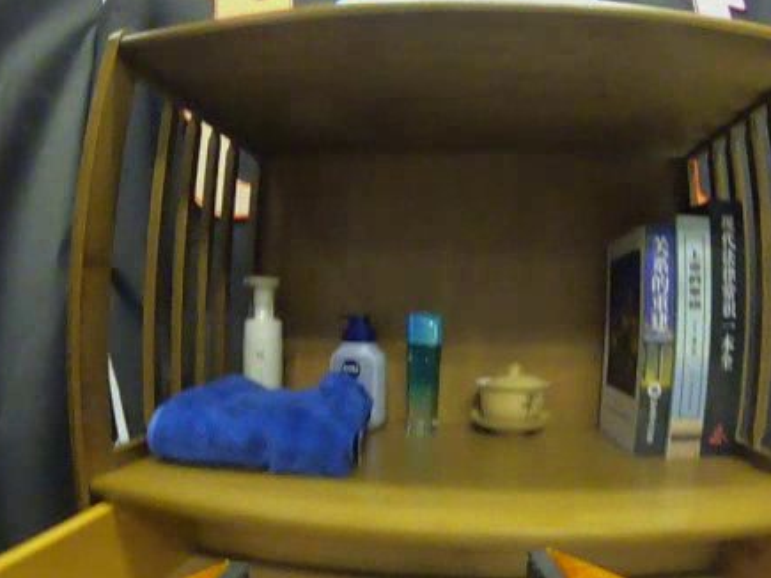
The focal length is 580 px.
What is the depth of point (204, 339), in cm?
60.9
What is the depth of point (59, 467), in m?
1.078
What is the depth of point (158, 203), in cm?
49.2
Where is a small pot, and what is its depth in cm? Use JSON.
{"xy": [513, 396], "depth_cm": 62.2}
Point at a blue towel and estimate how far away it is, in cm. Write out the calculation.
Position in the image: (229, 422)
Endpoints: (153, 416), (364, 426)
Span in the image = sqrt((364 - 153)^2 + (426 - 416)^2) = 211 px
Real span ≈ 17.3 cm
Distance = focal length * real span / span in the image = 580 * 17.3 / 211 = 47.6 cm
